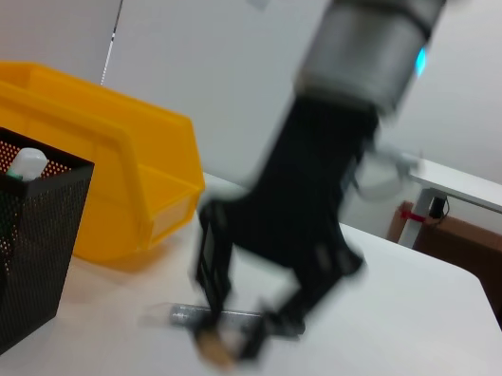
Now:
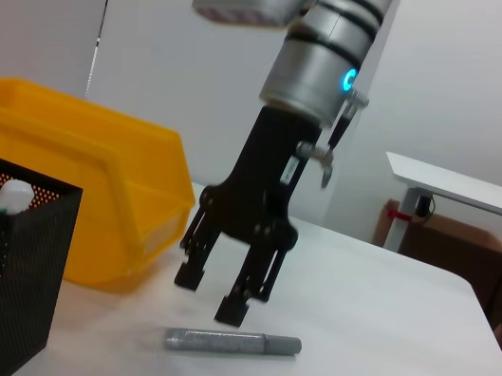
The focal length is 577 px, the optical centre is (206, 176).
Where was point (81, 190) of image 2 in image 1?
[93, 164]
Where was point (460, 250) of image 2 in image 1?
[474, 252]
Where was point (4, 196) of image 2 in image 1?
[19, 163]
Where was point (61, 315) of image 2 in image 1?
[71, 289]
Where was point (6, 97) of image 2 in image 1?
[23, 79]
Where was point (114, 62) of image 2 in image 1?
[130, 51]
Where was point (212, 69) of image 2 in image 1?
[226, 60]
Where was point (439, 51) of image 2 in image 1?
[458, 52]
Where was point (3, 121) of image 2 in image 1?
[19, 99]
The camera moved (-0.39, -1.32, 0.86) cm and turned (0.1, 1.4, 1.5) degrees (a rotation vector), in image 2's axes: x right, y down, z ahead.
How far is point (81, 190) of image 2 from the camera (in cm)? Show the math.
Same point in image 1: (93, 164)
Lens distortion: small
Without the rotation = (93, 164) rotated by (-0.1, -1.4, -1.5) degrees = (78, 168)
Shift in y = 168 - 190 = -22 px
Pixels from centre = 168 - 176 = -8 px
Depth = (focal length * move down - pixels from centre * move ahead) / shift = (577 * (-1.32) - (-8) * 0.86) / (-22) = (-761.64 - (-6.88)) / (-22) = -754.76 / (-22) = 34.3 cm
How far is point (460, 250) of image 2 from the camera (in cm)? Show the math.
Same point in image 1: (474, 252)
Lens distortion: small
Without the rotation = (474, 252) rotated by (-0.1, -1.4, -1.5) degrees = (459, 245)
Shift in y = 245 - 250 = -5 px, too small to triangulate
Depth by eye ≈ 224.8 cm
